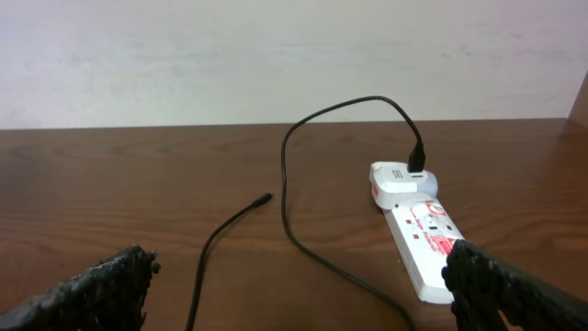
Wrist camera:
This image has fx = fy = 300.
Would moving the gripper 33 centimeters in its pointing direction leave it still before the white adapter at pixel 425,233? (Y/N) N.
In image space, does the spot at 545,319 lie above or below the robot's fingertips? Below.
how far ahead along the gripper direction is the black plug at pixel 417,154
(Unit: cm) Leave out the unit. 23.8
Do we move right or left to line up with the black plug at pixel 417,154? right
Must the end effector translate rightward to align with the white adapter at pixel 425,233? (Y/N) Y.
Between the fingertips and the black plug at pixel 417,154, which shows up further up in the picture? The black plug at pixel 417,154.
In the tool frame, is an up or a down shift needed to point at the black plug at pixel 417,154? down
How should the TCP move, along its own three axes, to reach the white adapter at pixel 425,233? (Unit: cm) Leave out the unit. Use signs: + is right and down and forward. (13.7, 12.1, 17.7)
